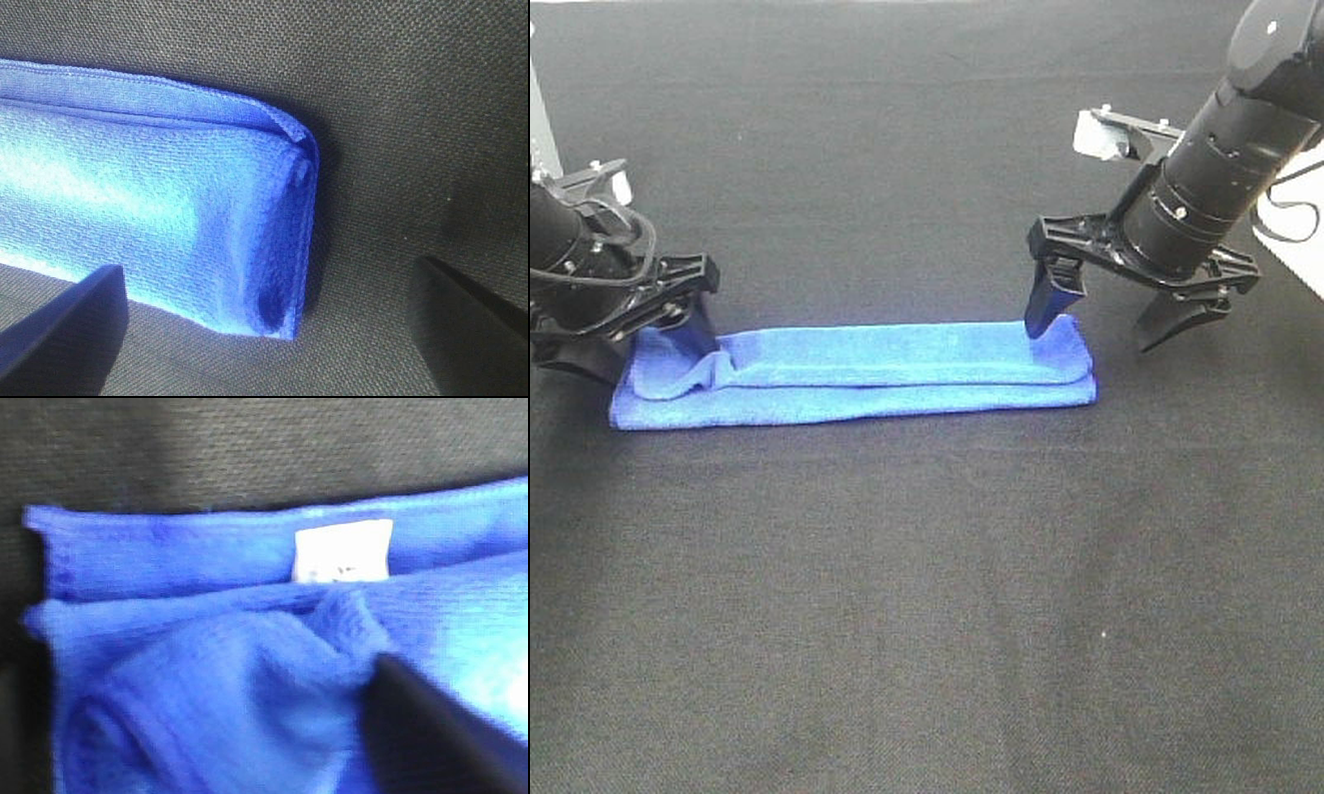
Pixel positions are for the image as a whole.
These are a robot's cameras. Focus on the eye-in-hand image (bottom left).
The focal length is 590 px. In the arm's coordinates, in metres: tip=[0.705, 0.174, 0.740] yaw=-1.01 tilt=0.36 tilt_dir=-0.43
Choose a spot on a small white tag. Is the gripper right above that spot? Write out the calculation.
Small white tag: at (343, 552)
Going straight down, the gripper lands at: (186, 699)
Error right in the picture: about 0.038 m
Error up in the picture: about 0.029 m
Picture right, in the arm's axes = (cos(yaw), sin(yaw)) = (cos(-1.01), sin(-1.01)) = (0.532, -0.847)
Picture up, in the arm's axes = (-sin(yaw), cos(yaw)) = (0.847, 0.532)
Move = error right * picture right + error up * picture up = 0.038 * (0.532, -0.847) + 0.029 * (0.847, 0.532) = (0.045, -0.017) m
Goal = tip + move = (0.705, 0.174) + (0.045, -0.017) = (0.750, 0.157) m
Distance to move = sqrt(0.045^2 + (-0.017)^2) = 0.048 m
Lined up (within 0.02 m)? 0.048 >= 0.02, so no
